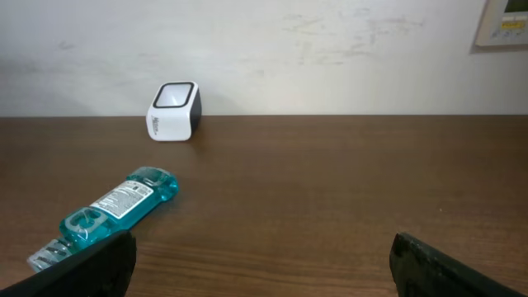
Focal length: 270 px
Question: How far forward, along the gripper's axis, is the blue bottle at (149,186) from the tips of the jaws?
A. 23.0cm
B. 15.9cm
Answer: A

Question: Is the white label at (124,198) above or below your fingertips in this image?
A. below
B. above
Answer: B

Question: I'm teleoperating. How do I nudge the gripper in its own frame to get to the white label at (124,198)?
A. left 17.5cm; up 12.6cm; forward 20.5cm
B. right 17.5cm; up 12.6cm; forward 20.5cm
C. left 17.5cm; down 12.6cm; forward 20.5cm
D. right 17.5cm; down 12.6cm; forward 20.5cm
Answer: C

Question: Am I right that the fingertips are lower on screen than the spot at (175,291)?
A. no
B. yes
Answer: A

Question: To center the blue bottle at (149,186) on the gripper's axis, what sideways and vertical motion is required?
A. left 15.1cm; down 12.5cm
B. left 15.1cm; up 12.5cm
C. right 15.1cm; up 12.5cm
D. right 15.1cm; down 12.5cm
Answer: A

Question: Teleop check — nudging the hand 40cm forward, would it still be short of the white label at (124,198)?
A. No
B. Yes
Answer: A

